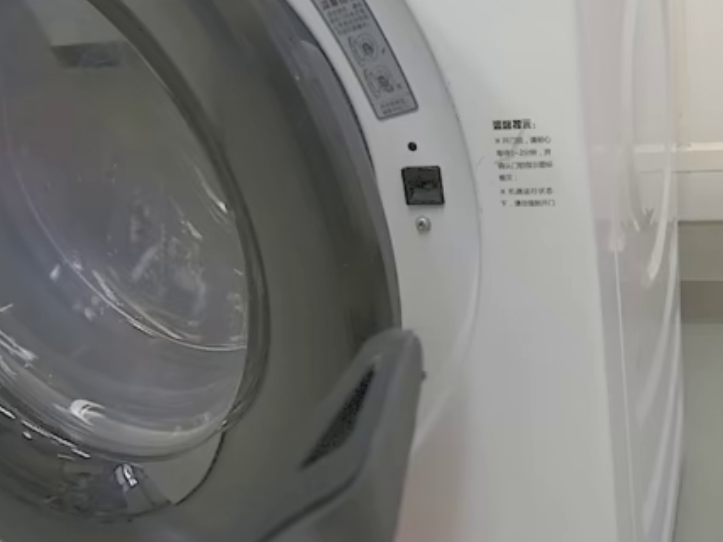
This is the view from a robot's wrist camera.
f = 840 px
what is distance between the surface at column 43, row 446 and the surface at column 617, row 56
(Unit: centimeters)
45.4 cm

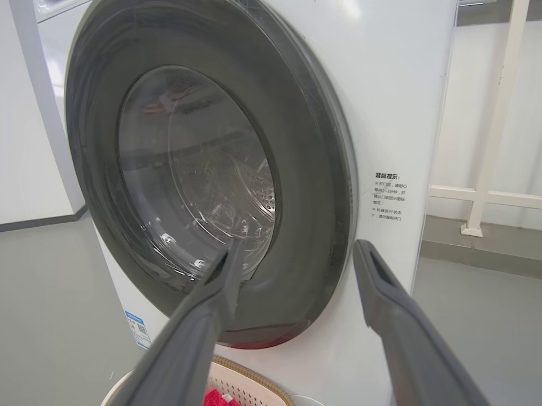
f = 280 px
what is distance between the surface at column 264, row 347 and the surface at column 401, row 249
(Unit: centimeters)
22.8 cm

